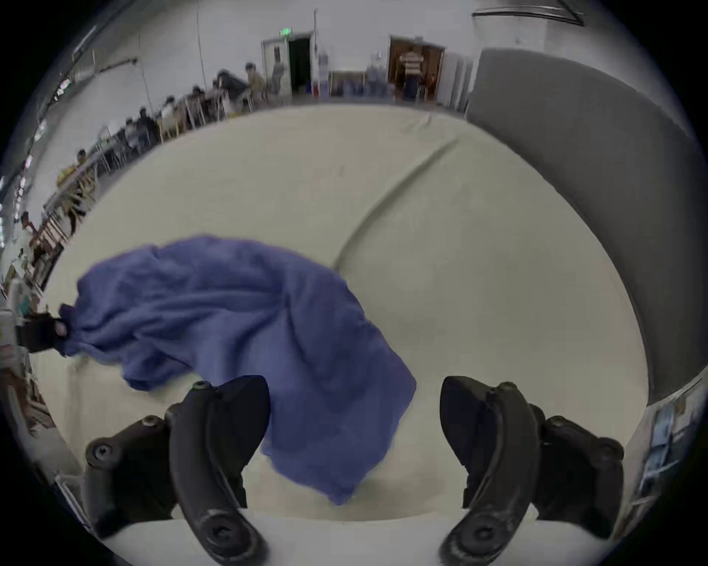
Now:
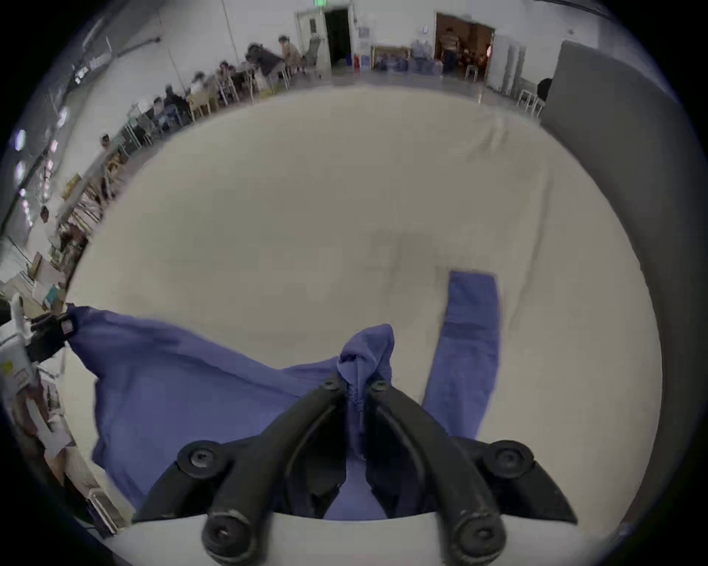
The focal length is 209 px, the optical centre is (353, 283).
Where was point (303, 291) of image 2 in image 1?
[290, 171]
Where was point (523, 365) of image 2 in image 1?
[428, 193]
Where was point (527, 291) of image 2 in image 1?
[425, 169]
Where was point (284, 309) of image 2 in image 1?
[279, 178]
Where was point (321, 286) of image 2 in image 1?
[301, 169]
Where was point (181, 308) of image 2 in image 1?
[200, 196]
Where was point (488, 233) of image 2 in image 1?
[397, 151]
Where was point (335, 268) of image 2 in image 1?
[308, 163]
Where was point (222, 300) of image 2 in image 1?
[236, 184]
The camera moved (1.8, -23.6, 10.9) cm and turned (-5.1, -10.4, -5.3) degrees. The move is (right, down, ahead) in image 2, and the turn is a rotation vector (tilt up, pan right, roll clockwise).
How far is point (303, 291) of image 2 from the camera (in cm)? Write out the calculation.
Match in image 1: (290, 171)
Lens distortion: too large to triangulate
Estimated depth ≈ 20.5 cm
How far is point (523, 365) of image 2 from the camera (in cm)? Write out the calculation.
Match in image 1: (428, 193)
Lens distortion: too large to triangulate
Estimated depth ≈ 15.2 cm
